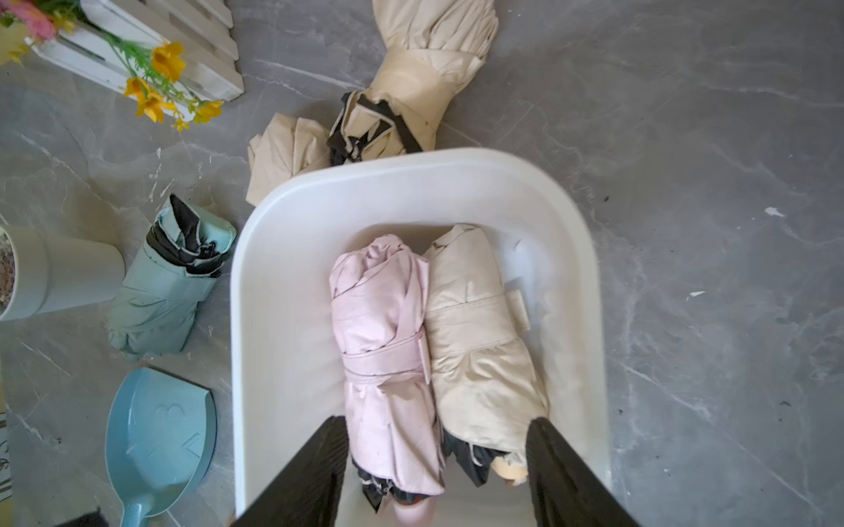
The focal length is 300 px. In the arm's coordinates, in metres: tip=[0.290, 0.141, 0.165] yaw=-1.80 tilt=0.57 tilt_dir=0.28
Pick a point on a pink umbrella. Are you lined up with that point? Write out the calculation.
Pink umbrella: at (383, 328)
Spot straight below the gripper: (478, 354)
Gap right in the image ~ -0.055 m
Gap up in the image ~ 0.016 m
Image right, in the arm's axes = (cos(yaw), sin(yaw)) = (cos(-1.80), sin(-1.80)) = (-0.227, -0.974)
Image up, in the arm's axes = (-sin(yaw), cos(yaw)) = (0.974, -0.227)
Move = gap right * image right + gap up * image up = -0.055 * (-0.227, -0.974) + 0.016 * (0.974, -0.227) = (0.028, 0.050) m
Target = tip + move = (0.290, 0.141) + (0.028, 0.050) = (0.318, 0.191) m
Length of the move = sqrt(0.028**2 + 0.050**2) = 0.057 m
Lined up (within 0.02 m)? 0.057 >= 0.02, so no
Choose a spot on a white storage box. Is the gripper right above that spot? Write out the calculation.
White storage box: at (411, 168)
Spot straight below the gripper: (478, 354)
Gap right in the image ~ -0.018 m
Gap up in the image ~ 0.089 m
Image right, in the arm's axes = (cos(yaw), sin(yaw)) = (cos(-1.80), sin(-1.80)) = (-0.227, -0.974)
Image up, in the arm's axes = (-sin(yaw), cos(yaw)) = (0.974, -0.227)
Move = gap right * image right + gap up * image up = -0.018 * (-0.227, -0.974) + 0.089 * (0.974, -0.227) = (0.091, -0.003) m
Target = tip + move = (0.290, 0.141) + (0.091, -0.003) = (0.381, 0.138) m
Length of the move = sqrt(0.091**2 + (-0.003)**2) = 0.091 m
Lined up (within 0.02 m)? 0.091 >= 0.02, so no
